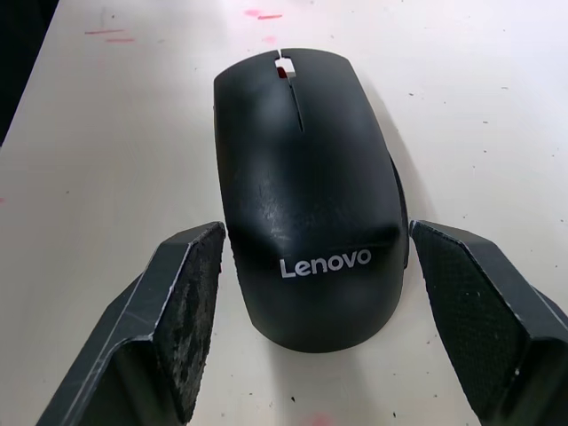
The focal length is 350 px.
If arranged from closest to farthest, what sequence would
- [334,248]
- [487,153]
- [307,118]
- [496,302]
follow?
[496,302] < [334,248] < [307,118] < [487,153]

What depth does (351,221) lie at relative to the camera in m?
0.096

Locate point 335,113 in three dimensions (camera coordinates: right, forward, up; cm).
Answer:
(1.7, 11.9, 3.3)

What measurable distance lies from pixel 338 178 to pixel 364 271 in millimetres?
27

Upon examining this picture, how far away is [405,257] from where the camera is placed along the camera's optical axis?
112 millimetres

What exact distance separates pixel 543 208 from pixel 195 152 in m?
0.137

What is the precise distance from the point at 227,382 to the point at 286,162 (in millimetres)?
65

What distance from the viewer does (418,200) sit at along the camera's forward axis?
0.432ft

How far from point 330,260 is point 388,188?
30mm

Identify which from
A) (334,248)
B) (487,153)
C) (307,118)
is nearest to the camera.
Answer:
(334,248)

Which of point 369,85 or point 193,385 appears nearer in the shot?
point 193,385

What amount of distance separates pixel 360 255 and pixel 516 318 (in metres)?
0.041

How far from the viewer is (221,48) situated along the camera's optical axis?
18.2 cm

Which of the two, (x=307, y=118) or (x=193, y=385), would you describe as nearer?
(x=193, y=385)

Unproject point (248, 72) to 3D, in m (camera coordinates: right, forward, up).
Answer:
(-0.013, 0.131, 0.052)

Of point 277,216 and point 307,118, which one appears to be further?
point 307,118

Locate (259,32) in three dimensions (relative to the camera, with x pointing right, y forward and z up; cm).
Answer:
(-1.4, 18.9, 9.8)

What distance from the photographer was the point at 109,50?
181 mm

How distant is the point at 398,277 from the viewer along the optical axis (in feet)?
0.342

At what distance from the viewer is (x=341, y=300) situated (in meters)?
0.096

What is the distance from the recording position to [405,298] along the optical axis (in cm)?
11.1

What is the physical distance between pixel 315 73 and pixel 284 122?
0.094ft

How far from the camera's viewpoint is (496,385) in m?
0.063
